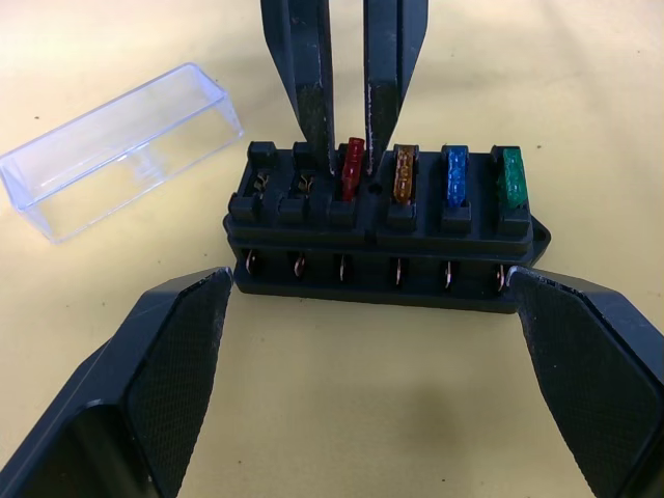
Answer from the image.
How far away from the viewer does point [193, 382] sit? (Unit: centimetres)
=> 8 centimetres
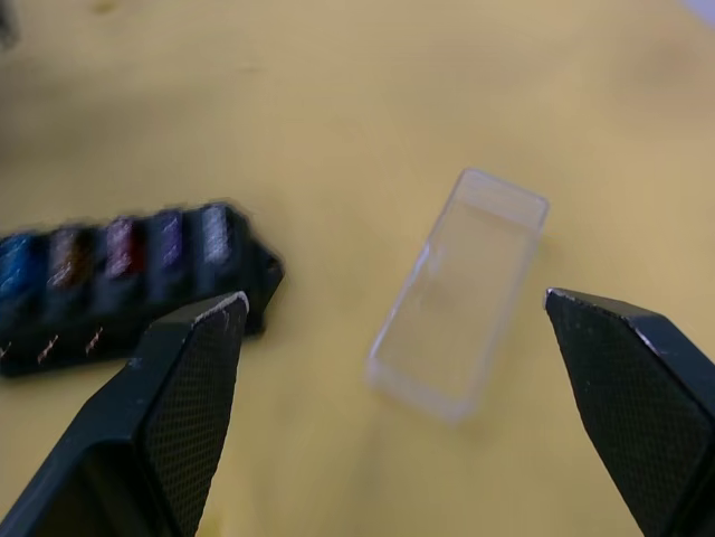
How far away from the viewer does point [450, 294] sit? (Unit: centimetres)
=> 16 centimetres
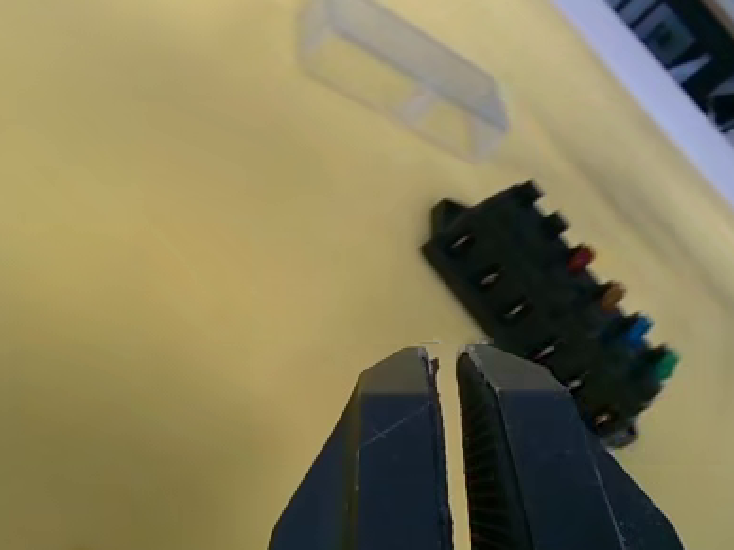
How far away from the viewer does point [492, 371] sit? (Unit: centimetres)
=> 8 centimetres
